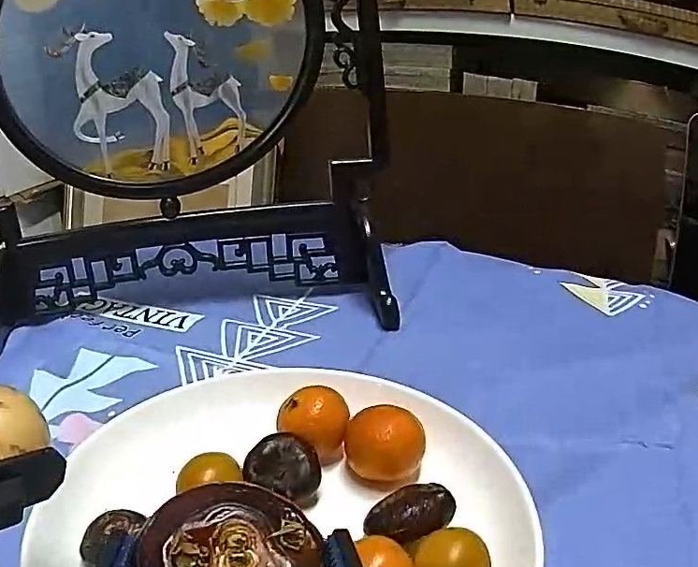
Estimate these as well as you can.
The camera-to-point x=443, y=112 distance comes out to 115.3 cm.
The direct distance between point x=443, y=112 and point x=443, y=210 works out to 20.7 cm.
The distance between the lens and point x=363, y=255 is 53.7 cm.
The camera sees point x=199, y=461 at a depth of 27.5 cm.
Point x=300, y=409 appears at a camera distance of 31.6 cm.
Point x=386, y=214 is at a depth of 125.6 cm.
